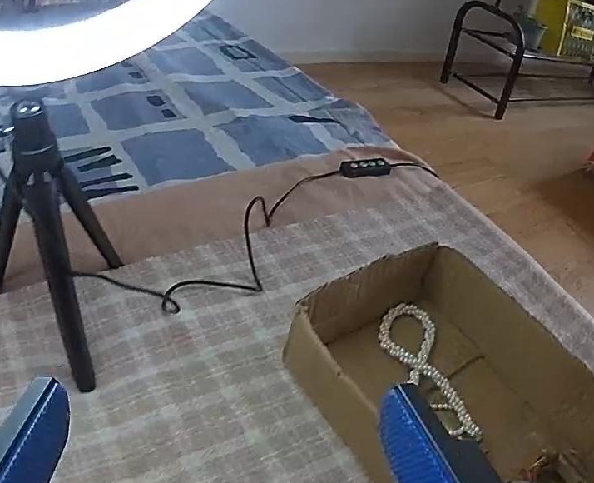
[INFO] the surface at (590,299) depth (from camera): 1.07 m
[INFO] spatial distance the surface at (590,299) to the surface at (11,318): 1.17 m
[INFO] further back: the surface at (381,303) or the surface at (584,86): The surface at (584,86)
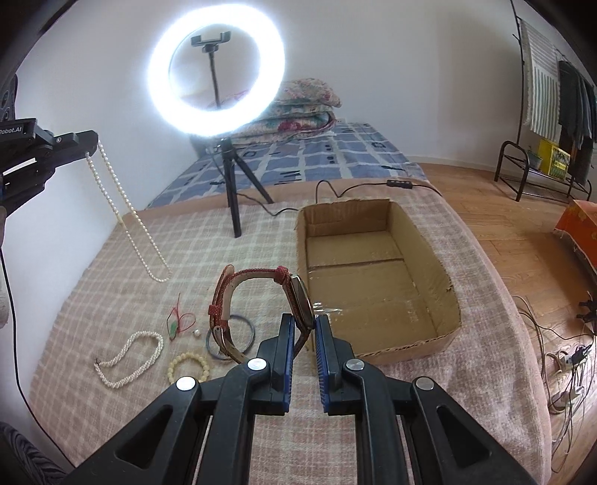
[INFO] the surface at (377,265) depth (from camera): 0.34 m
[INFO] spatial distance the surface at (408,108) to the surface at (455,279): 1.55 m
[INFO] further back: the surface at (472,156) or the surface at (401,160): The surface at (472,156)
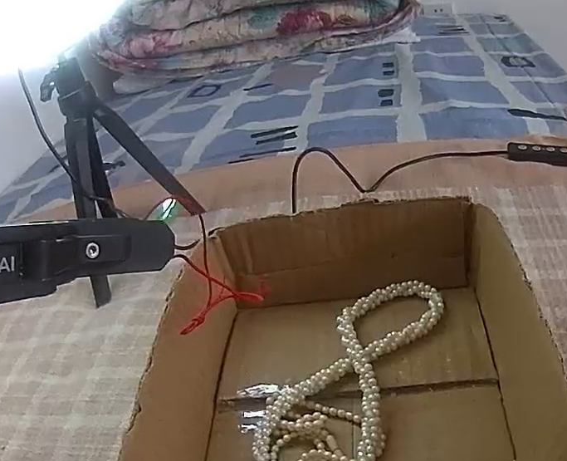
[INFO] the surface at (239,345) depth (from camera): 0.30 m
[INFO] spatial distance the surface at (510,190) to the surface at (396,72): 0.50 m
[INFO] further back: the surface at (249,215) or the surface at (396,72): The surface at (396,72)
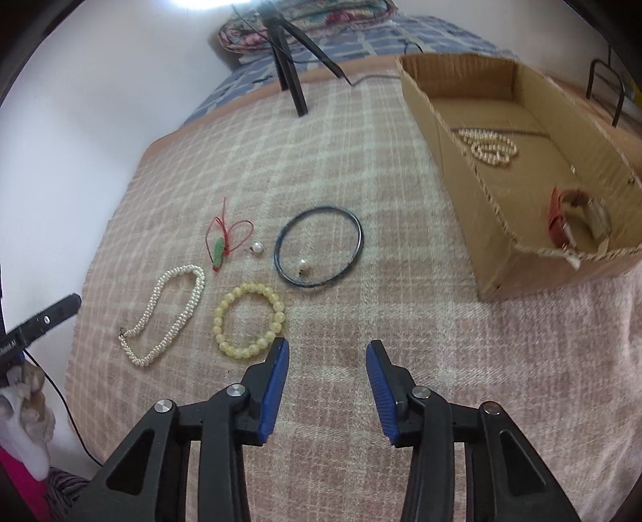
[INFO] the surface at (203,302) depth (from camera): 0.20 m
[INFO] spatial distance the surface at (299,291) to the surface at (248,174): 0.17 m
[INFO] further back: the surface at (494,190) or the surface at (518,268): The surface at (494,190)
